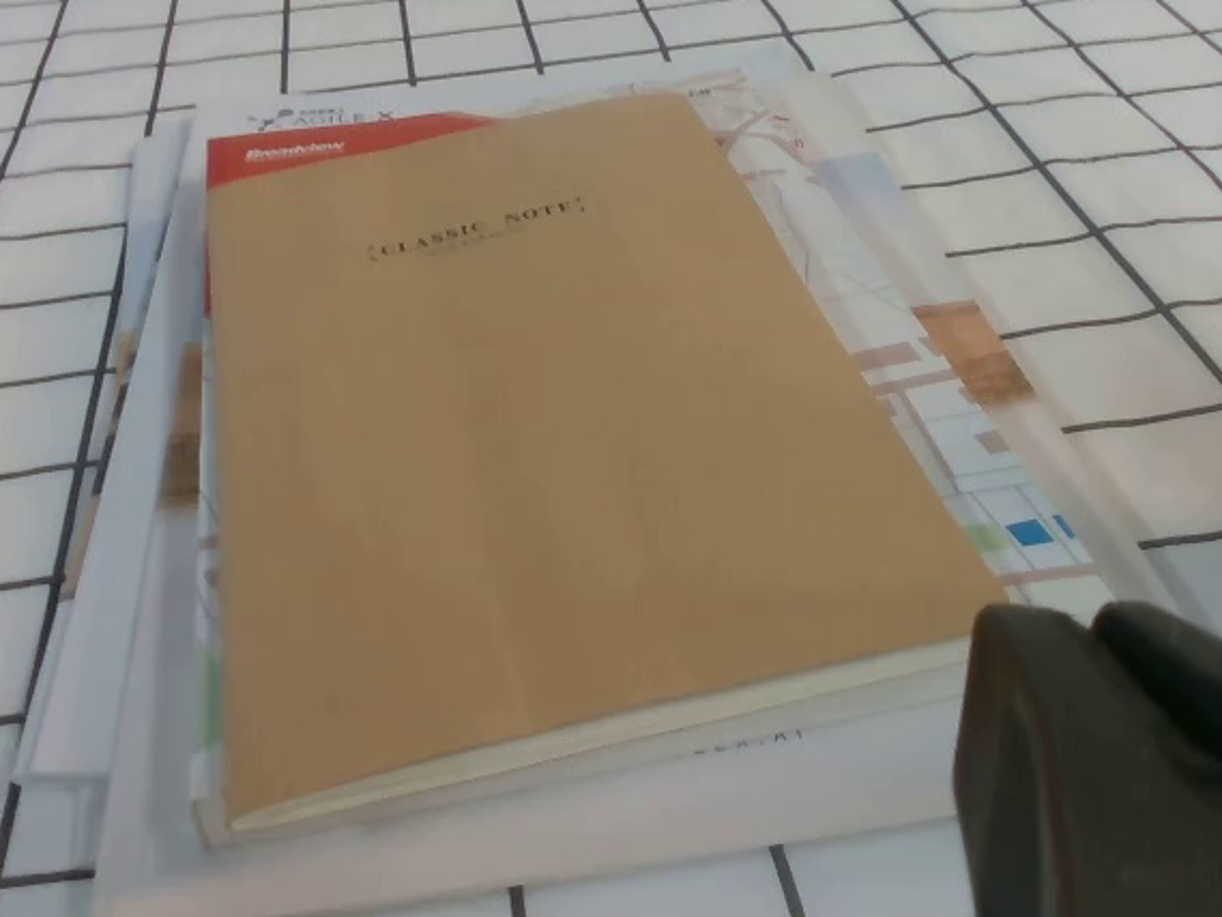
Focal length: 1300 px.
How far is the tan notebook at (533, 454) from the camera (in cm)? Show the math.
Actual size ≈ 14.3 cm
Opposite edges: (220, 473), (896, 433)
Size in pixels = √((896 - 220)² + (473 - 433)²) = 677 px
Distance from the camera = focal length × actual size / size in pixels = 1300 × 14.3 / 677 = 27.5 cm
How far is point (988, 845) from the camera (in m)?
0.108
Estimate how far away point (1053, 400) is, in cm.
32.7
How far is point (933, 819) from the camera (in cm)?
23.8
